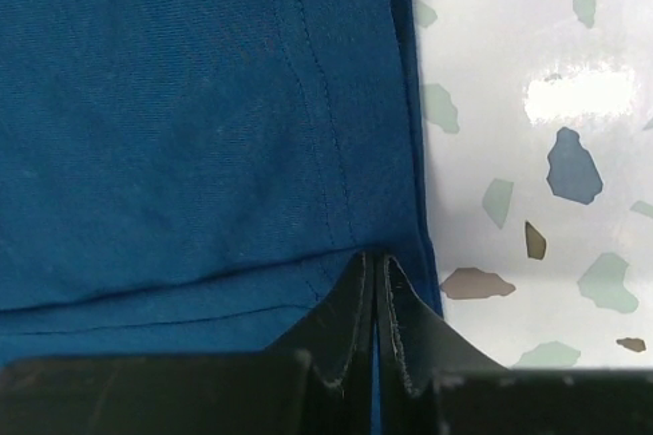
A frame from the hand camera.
fingertips to the hem at (356, 75) along approach axis: 2.2 centimeters
